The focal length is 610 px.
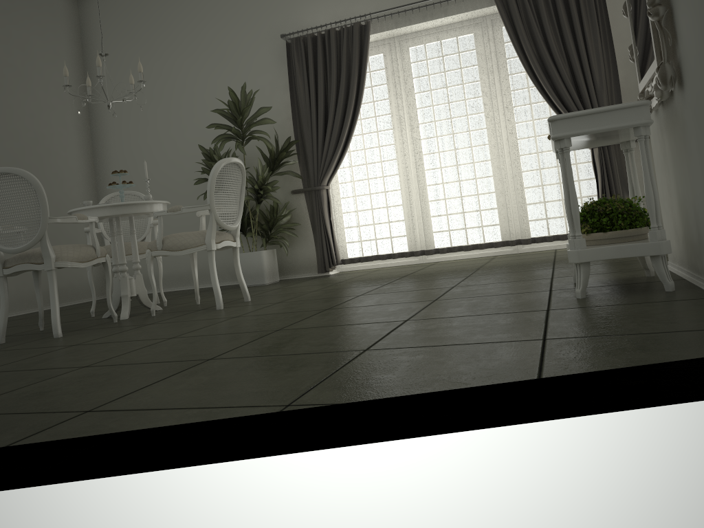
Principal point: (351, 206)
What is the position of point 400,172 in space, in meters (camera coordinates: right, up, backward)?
(0.50, 0.36, -6.32)

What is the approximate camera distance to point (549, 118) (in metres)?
2.65

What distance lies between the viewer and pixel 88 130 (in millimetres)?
7675

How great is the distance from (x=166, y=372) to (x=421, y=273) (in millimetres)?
3246

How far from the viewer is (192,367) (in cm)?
215

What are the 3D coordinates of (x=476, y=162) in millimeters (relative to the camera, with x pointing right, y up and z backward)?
(1307, 464, -6394)

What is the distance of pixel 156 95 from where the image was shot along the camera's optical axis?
24.2 ft

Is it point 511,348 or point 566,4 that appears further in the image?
point 566,4

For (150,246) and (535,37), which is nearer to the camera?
(150,246)

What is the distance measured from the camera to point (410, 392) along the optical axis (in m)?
1.46

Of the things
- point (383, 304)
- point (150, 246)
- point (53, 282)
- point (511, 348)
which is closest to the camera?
point (511, 348)

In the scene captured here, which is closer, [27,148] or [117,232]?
[117,232]

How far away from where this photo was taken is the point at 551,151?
19.3ft

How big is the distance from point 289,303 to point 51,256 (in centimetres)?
150

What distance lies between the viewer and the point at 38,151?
689 centimetres

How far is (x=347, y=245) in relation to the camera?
6.51 m

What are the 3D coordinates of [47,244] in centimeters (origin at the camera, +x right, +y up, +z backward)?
(-186, -23, -370)

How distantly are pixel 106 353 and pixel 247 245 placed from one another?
4.23 metres

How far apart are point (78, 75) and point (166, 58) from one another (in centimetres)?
123

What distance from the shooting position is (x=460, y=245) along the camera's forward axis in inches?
243

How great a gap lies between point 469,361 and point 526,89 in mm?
4713

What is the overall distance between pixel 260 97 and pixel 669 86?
5.09m

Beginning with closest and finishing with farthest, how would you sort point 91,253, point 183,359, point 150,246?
point 183,359 → point 91,253 → point 150,246
